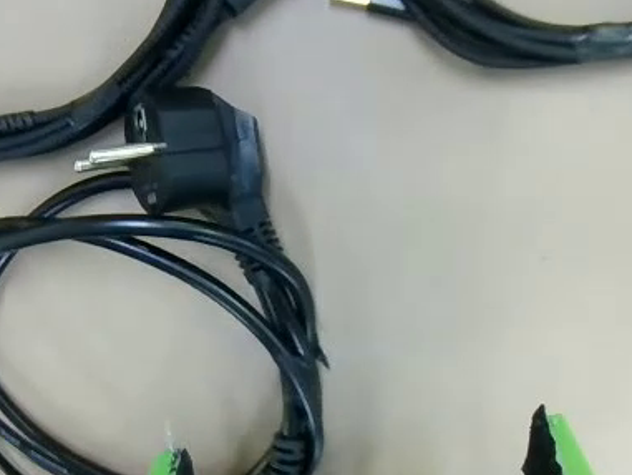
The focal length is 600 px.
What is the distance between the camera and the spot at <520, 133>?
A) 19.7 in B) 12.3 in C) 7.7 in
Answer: C
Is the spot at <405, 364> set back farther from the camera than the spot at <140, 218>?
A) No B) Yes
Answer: B
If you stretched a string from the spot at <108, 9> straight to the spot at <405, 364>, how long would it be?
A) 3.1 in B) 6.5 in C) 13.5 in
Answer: B
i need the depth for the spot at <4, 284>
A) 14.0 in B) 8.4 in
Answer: B
